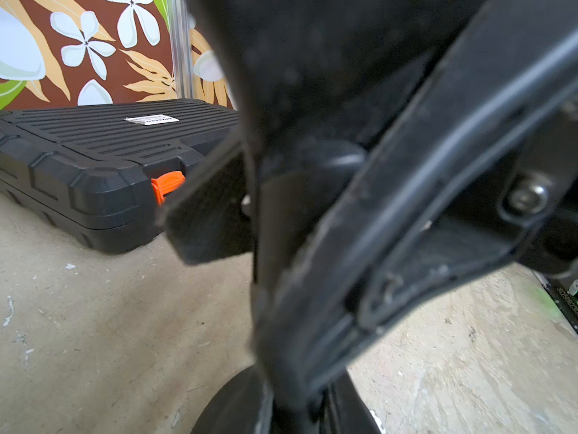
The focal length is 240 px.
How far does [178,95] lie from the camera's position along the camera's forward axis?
0.643m

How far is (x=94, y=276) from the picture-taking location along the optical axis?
0.227 m

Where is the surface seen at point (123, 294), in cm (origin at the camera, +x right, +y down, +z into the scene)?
(-14.0, 6.2, 21.5)

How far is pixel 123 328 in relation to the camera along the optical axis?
7.52 inches

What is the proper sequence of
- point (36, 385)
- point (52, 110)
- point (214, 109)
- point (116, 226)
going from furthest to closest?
point (214, 109)
point (52, 110)
point (116, 226)
point (36, 385)

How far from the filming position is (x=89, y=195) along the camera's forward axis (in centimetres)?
21.1

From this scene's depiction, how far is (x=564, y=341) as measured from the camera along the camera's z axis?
0.730 feet

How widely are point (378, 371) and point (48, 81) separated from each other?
0.590m

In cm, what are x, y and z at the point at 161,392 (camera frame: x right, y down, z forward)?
(-8.1, 10.4, 16.0)

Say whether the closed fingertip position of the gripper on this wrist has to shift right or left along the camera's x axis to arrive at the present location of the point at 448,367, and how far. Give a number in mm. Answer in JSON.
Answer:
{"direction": "right", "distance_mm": 123}

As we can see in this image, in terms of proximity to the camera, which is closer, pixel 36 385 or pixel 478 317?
pixel 36 385

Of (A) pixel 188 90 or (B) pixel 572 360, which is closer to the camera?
(B) pixel 572 360

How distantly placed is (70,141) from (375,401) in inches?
14.45

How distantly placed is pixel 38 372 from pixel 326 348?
0.697 ft

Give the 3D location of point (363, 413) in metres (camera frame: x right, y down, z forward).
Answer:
(0.019, 0.046, 0.061)

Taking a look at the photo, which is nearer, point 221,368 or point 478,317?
point 221,368

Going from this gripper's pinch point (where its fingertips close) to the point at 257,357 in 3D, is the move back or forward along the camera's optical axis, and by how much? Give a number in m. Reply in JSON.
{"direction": "back", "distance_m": 0.049}

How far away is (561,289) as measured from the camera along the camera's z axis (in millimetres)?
272

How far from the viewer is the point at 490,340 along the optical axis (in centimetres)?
21.5

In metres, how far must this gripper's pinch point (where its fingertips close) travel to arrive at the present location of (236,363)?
0.104

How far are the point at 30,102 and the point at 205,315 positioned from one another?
0.444m

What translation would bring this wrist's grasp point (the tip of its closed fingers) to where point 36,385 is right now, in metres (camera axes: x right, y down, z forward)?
(-0.158, 0.047, 0.061)

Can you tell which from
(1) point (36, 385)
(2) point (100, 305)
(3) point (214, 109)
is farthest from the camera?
(3) point (214, 109)

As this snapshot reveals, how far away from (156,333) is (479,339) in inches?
10.86

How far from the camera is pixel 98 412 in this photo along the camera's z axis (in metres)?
0.149

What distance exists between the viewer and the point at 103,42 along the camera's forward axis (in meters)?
0.458

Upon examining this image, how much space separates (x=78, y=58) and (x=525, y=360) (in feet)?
2.345
